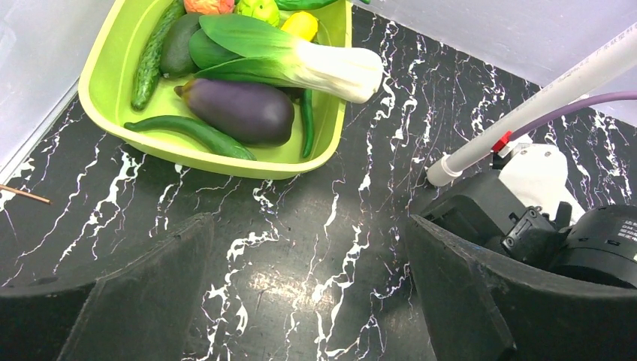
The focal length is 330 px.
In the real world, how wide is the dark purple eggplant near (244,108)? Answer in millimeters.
64 millimeters
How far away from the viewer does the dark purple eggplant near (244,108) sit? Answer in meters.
0.370 meters
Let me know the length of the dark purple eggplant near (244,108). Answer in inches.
4.9 inches
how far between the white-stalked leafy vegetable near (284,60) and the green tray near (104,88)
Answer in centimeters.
19.7 centimeters
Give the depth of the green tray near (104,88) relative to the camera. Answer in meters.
0.347 meters
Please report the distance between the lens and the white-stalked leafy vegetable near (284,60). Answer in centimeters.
36.8 centimeters
